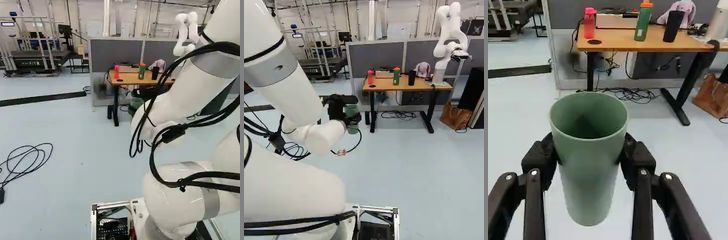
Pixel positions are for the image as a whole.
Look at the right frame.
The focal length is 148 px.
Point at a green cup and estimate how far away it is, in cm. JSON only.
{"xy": [589, 171], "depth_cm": 13.5}
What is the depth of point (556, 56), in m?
1.485
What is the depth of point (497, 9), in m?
2.592
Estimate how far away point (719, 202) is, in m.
0.855
